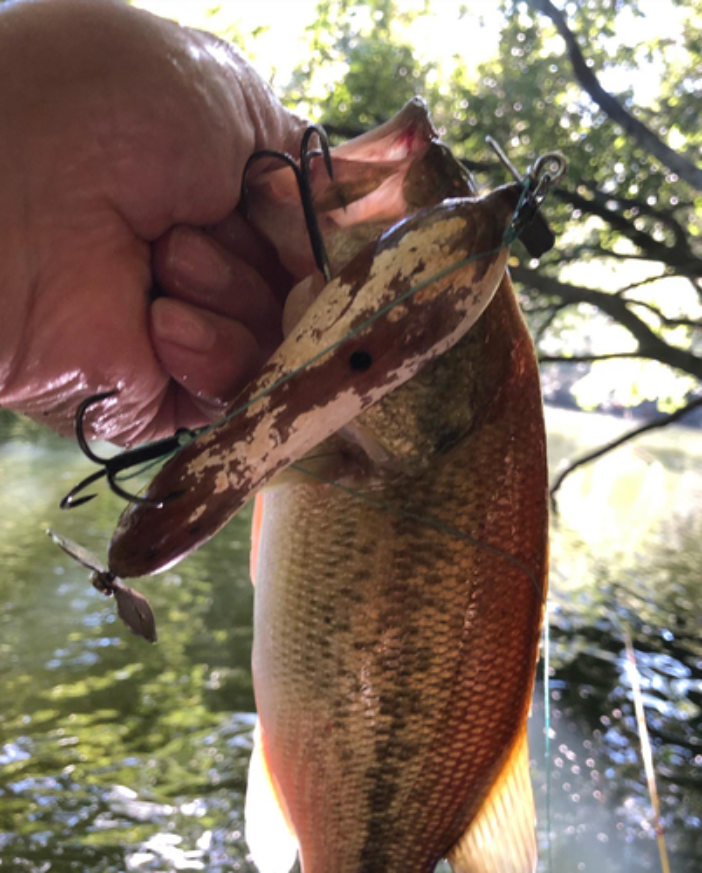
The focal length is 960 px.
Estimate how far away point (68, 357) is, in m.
0.21
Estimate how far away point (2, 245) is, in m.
0.19
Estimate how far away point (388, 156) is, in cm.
22.0
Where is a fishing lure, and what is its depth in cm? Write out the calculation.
Location: (351, 355)
Edges: (110, 557), (557, 156)
Apparent size = √((557 − 110)² + (557 − 156)²) = 601 px
True size ≈ 11.0 cm
Depth = focal length × true size ÷ apparent size = 960 × 11.0 ÷ 601 = 17.6 cm
